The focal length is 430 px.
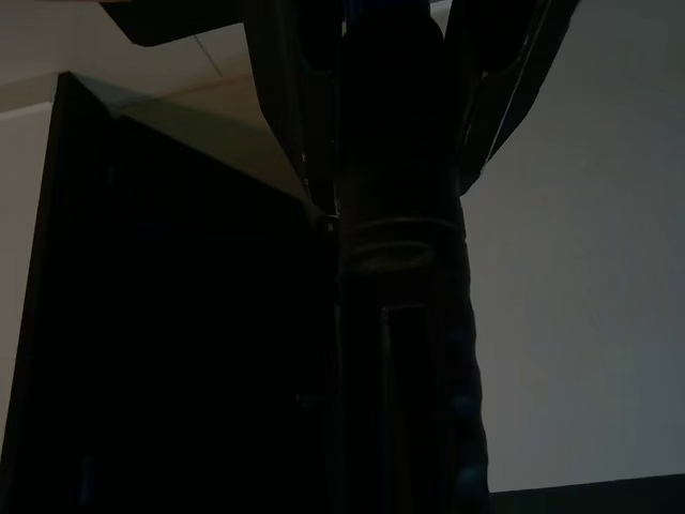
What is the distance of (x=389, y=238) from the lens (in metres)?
0.065

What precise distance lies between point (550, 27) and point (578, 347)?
513 millimetres

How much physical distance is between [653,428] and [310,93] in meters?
0.552

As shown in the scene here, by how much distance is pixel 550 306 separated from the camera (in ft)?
1.690

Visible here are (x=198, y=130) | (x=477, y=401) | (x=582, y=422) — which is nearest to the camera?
(x=477, y=401)

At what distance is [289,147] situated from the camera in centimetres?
7.8

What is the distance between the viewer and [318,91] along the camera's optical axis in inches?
2.55

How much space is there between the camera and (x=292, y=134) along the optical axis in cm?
7.3

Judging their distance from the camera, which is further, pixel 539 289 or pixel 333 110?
pixel 539 289

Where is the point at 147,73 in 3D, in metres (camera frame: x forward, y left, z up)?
(0.791, 0.377, 0.365)

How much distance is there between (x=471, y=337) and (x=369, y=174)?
3.0 cm

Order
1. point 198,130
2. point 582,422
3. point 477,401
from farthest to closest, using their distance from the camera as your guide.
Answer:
1. point 198,130
2. point 582,422
3. point 477,401

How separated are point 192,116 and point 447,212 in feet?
2.918

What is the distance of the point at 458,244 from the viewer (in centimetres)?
6.6

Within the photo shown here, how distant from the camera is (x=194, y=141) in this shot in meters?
0.875

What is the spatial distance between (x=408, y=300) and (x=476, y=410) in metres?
0.019

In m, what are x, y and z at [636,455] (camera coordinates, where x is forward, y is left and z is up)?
(0.450, -0.308, -0.201)

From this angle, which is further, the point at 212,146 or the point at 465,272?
the point at 212,146

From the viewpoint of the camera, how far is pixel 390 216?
0.065 meters

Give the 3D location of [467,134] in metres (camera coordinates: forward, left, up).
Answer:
(0.074, -0.021, 0.023)

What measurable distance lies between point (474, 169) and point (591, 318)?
1.660 feet

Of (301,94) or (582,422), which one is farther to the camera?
(582,422)

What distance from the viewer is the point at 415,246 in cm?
6.4
